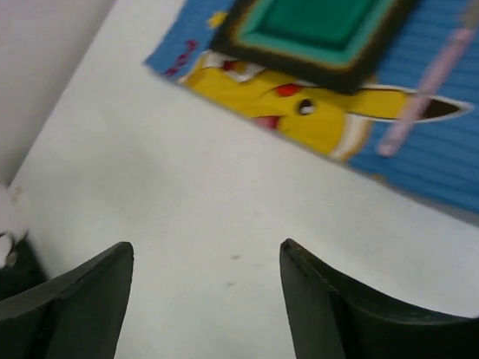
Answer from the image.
**Question:** So is the placemat at 444,165 left of the fingers, or right of them?
**Answer:** Right.

**Question:** How far in front of the tool tip does the placemat at 444,165 sit along the tool axis, ignoring sideways offset?
**Answer:** About 9.8 centimetres.

